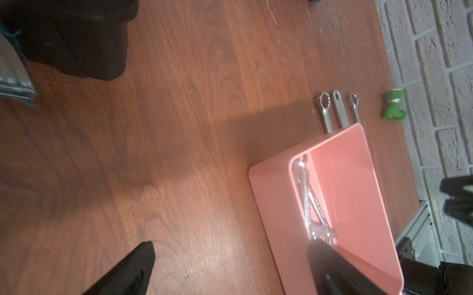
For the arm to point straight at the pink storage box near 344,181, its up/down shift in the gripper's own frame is 75 millimeters down.
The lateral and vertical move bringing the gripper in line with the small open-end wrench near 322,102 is 176 millimeters to the right and 17 millimeters up.
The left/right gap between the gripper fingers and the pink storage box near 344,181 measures 176 millimeters to the right.
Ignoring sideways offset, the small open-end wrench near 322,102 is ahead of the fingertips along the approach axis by 269 millimeters.
